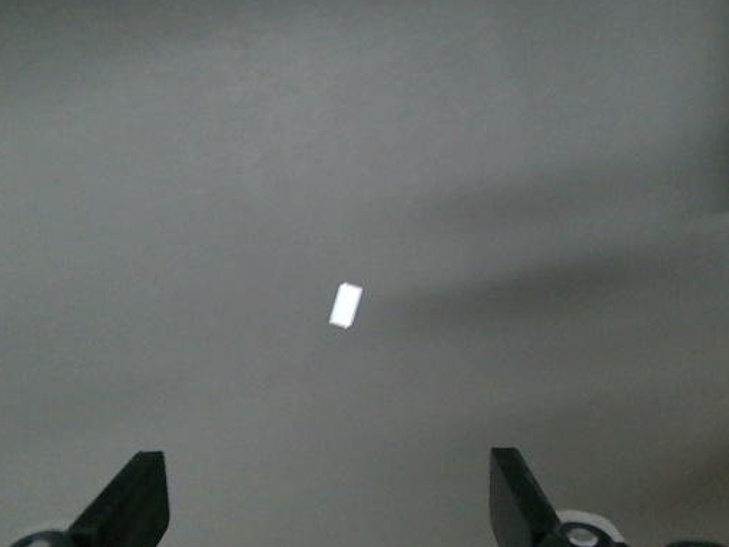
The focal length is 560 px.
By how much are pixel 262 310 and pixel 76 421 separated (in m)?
0.228

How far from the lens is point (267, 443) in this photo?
1.743ft

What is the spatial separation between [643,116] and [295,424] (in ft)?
1.298

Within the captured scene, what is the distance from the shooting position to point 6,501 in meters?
0.577

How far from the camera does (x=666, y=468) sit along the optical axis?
1.657 ft

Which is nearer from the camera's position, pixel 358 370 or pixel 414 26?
pixel 414 26

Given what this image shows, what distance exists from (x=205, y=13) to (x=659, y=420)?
513 mm

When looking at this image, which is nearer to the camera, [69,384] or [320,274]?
[320,274]

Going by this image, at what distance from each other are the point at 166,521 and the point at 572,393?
41.9 centimetres

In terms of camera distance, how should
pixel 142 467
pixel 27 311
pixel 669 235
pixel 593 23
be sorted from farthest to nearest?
pixel 27 311
pixel 669 235
pixel 593 23
pixel 142 467

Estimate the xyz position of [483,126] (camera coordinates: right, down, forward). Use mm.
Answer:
(93, -115, 434)

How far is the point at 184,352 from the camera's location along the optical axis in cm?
51.1

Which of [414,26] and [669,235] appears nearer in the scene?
[414,26]

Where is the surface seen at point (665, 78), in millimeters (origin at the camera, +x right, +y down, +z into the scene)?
(226, -147, 414)

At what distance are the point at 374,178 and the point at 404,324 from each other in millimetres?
129

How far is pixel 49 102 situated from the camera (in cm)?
45.5

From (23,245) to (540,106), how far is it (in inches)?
17.98

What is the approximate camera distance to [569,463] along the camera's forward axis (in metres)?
0.511

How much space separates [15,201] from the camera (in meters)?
0.482

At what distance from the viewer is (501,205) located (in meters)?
0.450

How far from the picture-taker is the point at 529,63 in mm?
419

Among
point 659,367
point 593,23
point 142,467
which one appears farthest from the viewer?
point 659,367

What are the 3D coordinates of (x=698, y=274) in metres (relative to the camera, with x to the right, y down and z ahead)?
(0.274, 0.001, 0.453)
